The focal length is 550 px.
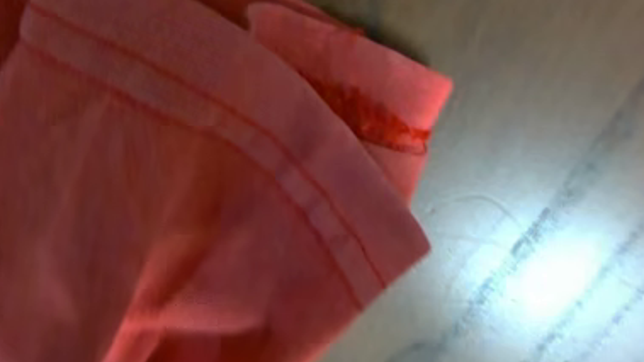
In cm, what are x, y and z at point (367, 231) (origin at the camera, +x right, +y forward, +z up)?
(0.9, 10.9, -1.0)

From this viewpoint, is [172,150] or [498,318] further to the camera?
[498,318]

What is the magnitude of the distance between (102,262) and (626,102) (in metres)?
0.12

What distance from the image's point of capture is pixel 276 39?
4.45 inches

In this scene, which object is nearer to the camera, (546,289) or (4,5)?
(4,5)

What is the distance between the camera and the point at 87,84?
0.10 meters

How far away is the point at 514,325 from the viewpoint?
0.14m

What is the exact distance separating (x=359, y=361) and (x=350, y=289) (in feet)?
0.13

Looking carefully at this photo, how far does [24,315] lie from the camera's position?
0.11 metres

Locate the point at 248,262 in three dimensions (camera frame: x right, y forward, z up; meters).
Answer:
(-0.015, 0.113, -0.017)

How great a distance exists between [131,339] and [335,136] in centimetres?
6.0

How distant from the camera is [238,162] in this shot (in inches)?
4.22

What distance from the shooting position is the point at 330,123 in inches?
4.19

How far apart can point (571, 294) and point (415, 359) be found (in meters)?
0.04

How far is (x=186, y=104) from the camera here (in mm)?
102

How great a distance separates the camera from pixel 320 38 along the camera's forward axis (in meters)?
0.11

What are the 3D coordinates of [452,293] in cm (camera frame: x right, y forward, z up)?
(3.3, 13.8, -2.8)

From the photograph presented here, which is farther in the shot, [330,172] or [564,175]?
[564,175]

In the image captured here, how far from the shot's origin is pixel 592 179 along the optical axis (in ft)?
0.43

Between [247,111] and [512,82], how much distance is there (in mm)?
60
